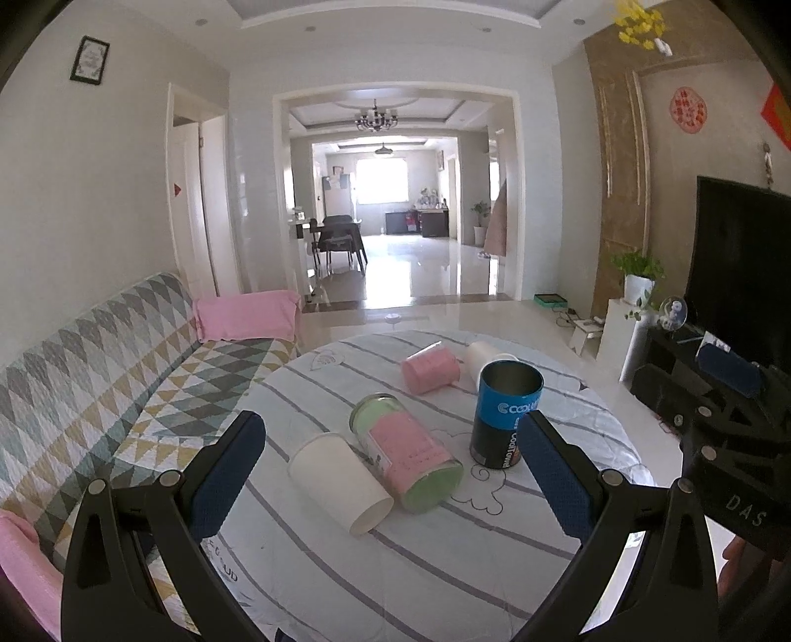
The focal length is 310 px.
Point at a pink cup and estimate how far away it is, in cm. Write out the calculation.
Pixel: (429, 371)
Edge pixels: (403, 377), (457, 359)
Apparent size = √((457 - 403)² + (377 - 359)²) = 57 px
Physical size ≈ 8.3 cm
Depth = focal length × physical size / apparent size = 310 × 8.3 / 57 = 45.1 cm
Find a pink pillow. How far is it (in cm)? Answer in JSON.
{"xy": [245, 316], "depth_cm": 143.2}
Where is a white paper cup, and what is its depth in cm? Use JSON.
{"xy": [339, 482], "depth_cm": 23.5}
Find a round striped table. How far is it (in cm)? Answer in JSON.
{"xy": [445, 568], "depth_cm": 19.3}
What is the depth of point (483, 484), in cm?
27.8
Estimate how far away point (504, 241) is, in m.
3.018
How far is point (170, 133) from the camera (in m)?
1.294
